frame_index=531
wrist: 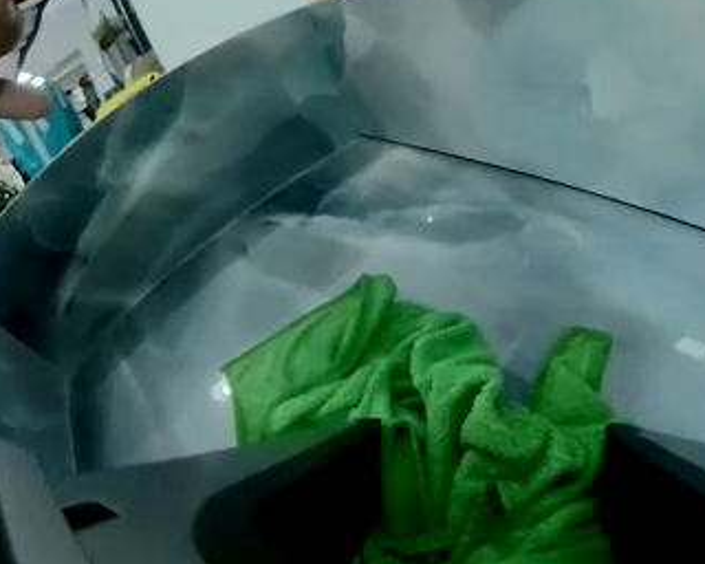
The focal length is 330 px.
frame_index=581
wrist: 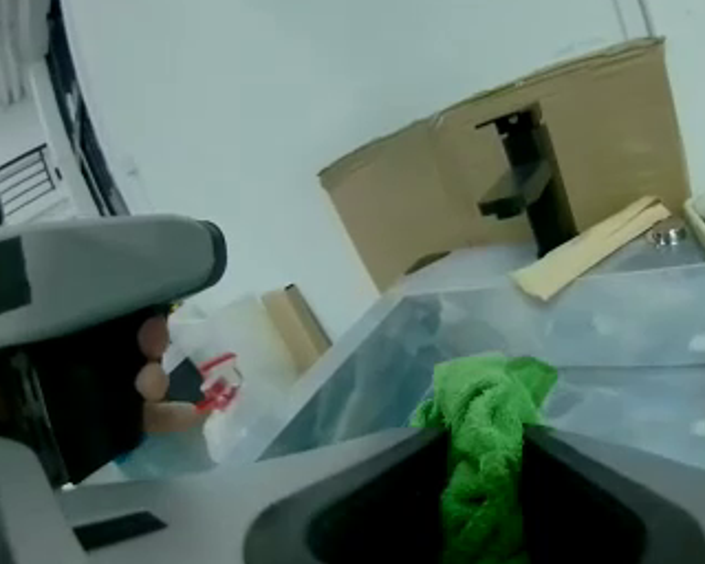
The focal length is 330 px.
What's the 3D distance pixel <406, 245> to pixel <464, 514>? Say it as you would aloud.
Fifty-three centimetres

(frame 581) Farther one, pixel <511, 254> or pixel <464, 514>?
Pixel <511, 254>

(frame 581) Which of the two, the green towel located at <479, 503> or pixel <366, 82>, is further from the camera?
Pixel <366, 82>

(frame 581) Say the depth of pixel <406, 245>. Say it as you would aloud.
Sixty centimetres

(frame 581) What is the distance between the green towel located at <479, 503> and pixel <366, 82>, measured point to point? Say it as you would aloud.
Fifty-seven centimetres

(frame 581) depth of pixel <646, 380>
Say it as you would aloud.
Twenty-five centimetres

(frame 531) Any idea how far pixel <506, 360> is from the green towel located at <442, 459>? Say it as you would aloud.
Six centimetres

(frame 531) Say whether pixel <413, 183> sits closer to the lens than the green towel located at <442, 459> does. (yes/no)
No

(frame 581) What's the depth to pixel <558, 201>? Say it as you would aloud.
Twenty-nine centimetres

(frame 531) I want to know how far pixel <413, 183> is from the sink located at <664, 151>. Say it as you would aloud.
Seventeen centimetres

